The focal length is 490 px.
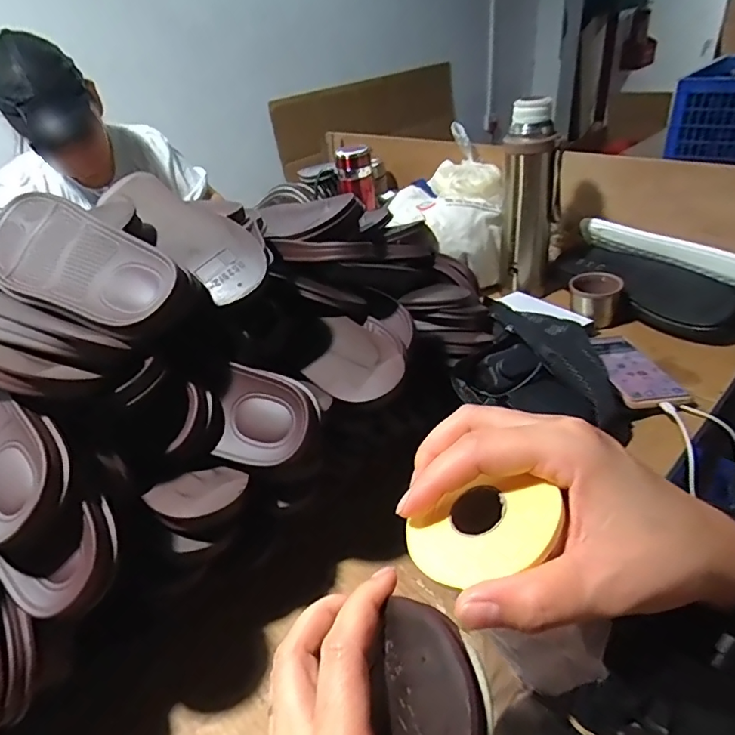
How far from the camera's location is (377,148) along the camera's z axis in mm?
1205

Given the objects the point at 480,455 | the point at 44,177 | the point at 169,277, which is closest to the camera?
the point at 480,455

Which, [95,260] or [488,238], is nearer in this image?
[95,260]

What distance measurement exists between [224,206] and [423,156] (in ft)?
2.295

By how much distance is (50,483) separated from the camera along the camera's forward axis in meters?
0.318

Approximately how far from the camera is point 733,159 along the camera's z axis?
1.847 meters

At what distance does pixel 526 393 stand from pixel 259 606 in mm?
366

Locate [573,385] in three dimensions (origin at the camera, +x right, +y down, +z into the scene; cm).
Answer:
(23.2, 2.0, 55.8)

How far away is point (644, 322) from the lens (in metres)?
0.741

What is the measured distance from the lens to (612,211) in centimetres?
84.6

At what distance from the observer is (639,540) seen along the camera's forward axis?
19.3 cm

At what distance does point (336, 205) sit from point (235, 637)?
1.851 feet

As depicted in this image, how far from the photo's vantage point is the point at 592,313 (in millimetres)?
745

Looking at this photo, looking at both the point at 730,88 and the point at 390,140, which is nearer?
the point at 390,140

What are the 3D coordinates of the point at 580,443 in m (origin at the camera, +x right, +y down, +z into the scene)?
(0.088, 0.031, 0.204)

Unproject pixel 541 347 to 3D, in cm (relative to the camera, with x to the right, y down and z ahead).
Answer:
(20.5, -2.3, 58.7)

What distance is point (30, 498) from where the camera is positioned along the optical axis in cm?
31.8

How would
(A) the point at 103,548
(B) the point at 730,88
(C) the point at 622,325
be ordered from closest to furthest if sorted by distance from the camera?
(A) the point at 103,548, (C) the point at 622,325, (B) the point at 730,88

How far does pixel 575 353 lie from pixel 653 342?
0.123m

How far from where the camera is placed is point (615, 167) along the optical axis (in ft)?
2.588

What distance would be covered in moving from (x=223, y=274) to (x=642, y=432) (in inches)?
19.52

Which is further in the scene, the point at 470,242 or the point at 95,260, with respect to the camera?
the point at 470,242

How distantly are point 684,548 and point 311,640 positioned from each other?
161mm
